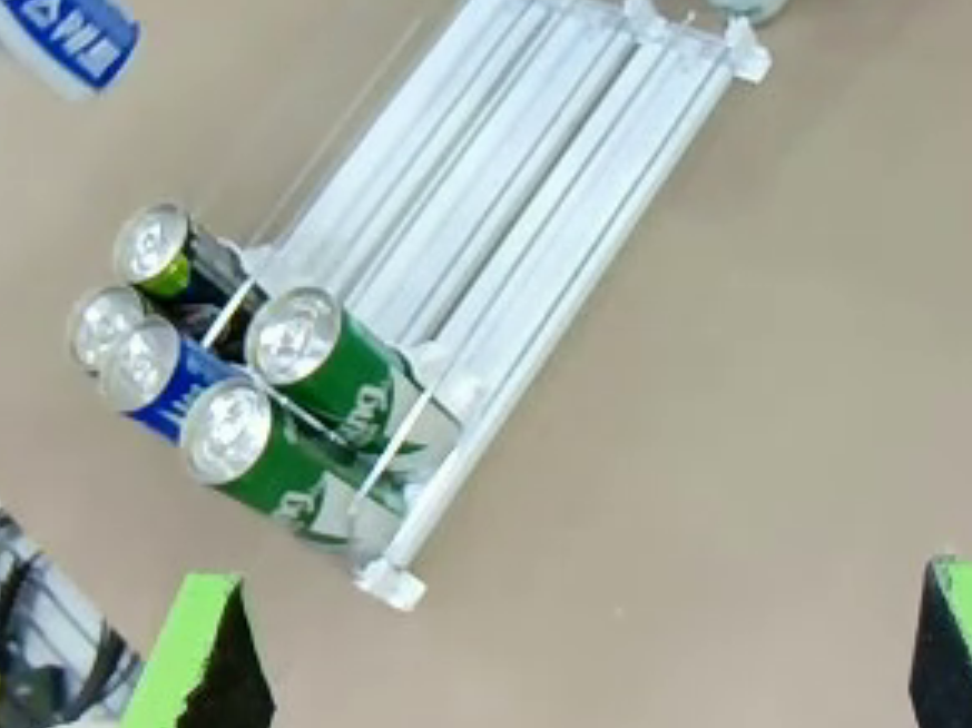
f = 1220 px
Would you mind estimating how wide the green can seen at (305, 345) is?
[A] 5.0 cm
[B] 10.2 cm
[A]
